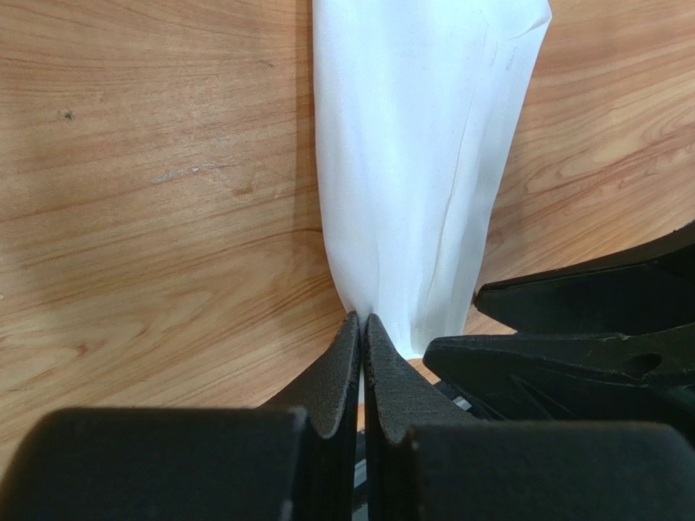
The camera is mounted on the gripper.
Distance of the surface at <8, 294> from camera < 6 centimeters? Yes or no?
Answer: No.
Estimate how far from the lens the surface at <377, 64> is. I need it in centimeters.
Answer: 14.7 centimeters.
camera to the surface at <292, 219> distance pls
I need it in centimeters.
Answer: 15.0 centimeters.
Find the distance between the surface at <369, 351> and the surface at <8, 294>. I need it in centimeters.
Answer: 8.7 centimeters.
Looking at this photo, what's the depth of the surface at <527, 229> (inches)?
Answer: 8.6 inches.
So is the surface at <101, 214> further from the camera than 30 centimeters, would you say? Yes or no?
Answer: No.
